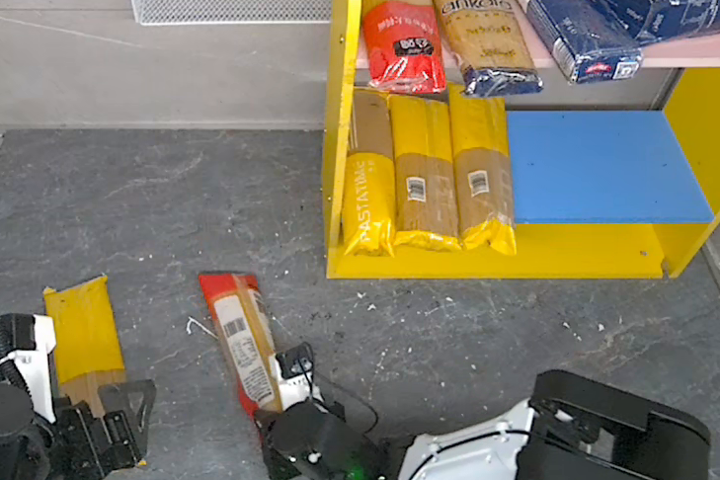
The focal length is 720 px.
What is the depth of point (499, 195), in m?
0.91
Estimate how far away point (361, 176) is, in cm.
92.6
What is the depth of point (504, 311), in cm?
101.2
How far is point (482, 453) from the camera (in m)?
0.56
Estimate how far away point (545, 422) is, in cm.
53.6
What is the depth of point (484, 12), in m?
0.73
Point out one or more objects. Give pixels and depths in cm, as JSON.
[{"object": "yellow Pastatime spaghetti bag", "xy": [370, 180], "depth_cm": 92.7}, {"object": "red yellow pasta bag", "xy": [404, 51], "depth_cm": 68.2}, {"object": "small tan pasta bag", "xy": [88, 359], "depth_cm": 95.1}, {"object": "blue Barilla spaghetti bag", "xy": [597, 39], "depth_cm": 69.0}, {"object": "blue yellow spaghetti bag", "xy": [486, 36], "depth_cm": 71.1}, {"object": "yellow shelf unit", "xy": [600, 195], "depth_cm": 94.4}]
